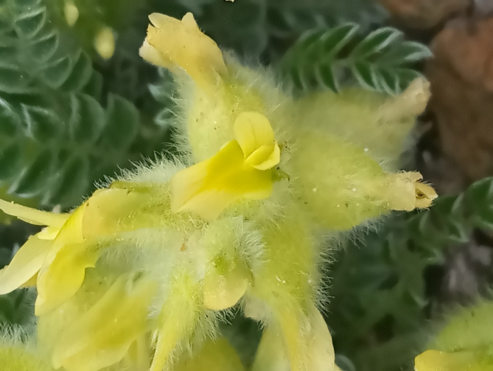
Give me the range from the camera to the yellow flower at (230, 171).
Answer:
0.108 meters from the camera.
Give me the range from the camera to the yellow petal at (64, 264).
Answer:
0.115 meters from the camera.
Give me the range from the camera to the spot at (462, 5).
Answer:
0.164 meters from the camera.
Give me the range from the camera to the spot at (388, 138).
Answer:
0.146 meters from the camera.
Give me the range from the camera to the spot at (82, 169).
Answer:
0.142 meters from the camera.
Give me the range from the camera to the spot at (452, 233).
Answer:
0.148 meters from the camera.
